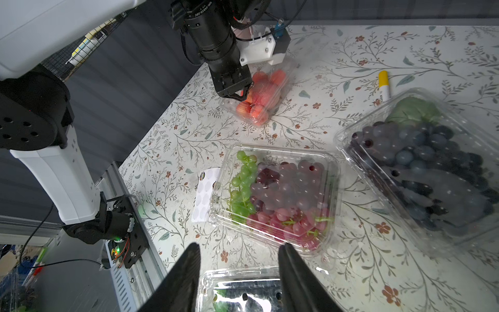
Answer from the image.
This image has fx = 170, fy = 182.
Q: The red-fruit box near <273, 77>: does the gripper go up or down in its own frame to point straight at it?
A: Up.
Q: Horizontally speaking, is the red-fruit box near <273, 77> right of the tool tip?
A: Yes.
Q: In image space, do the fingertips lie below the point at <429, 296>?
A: No.
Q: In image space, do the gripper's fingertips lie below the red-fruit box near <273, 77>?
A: Yes.
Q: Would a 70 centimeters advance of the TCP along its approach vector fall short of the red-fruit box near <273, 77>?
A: No.
